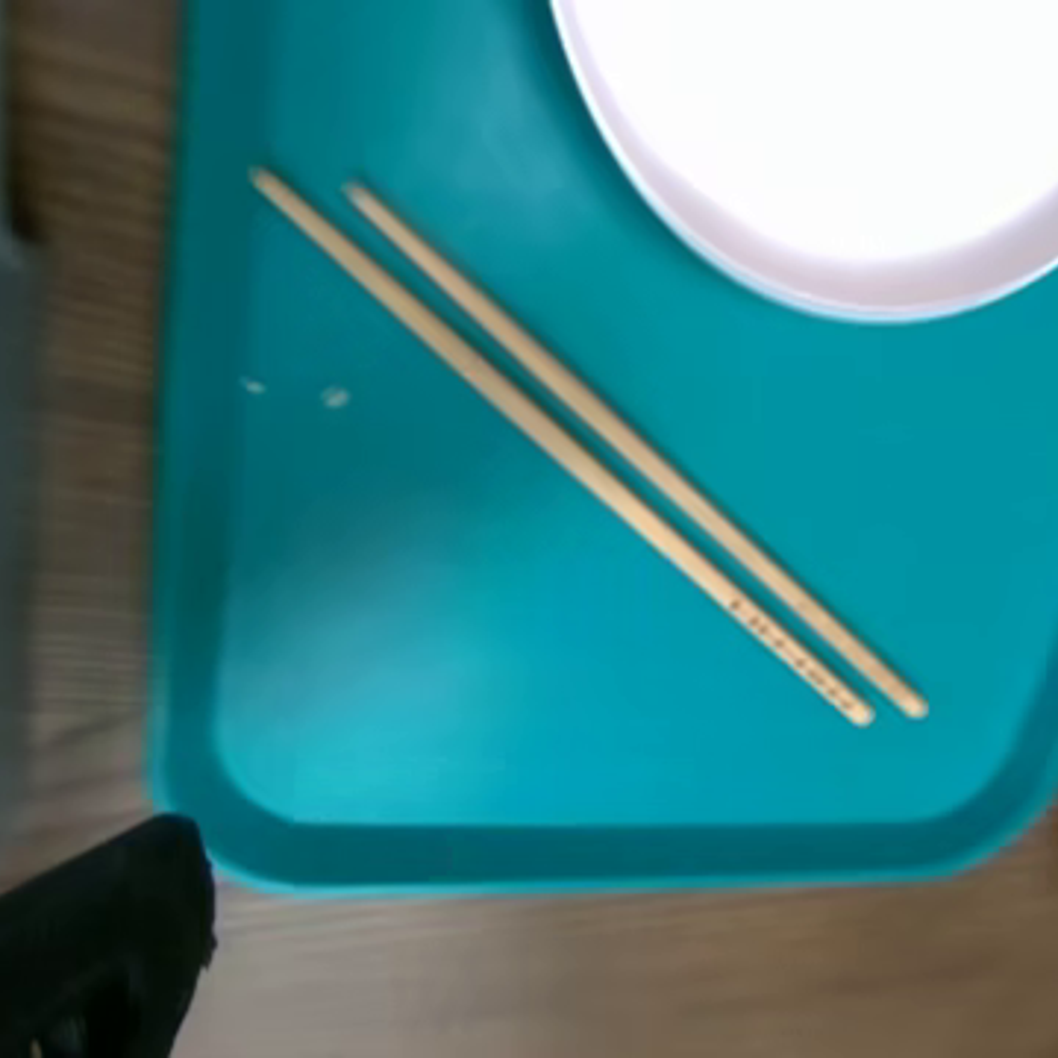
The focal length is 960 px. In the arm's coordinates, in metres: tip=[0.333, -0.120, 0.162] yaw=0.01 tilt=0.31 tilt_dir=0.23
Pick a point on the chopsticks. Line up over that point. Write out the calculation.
Chopsticks: pixel (571, 451)
Going straight down, the gripper lands at: (469, 419)
Gap right in the image ≈ 0.027 m
Gap up in the image ≈ -0.010 m
Image right, in the arm's axes = (cos(yaw), sin(yaw)) = (cos(0.01), sin(0.01)) = (1.000, 0.010)
Image up, in the arm's axes = (-sin(yaw), cos(yaw)) = (-0.010, 1.000)
Move = gap right * image right + gap up * image up = 0.027 * (1.000, 0.010) + (-0.010) * (-0.010, 1.000) = (0.027, -0.010) m
Target = tip + move = (0.333, -0.120) + (0.027, -0.010) = (0.360, -0.130) m
Distance to move = sqrt(0.027^2 + (-0.010)^2) = 0.029 m
Lined up to begin with (within 0.02 m)? 0.029 >= 0.02, so no
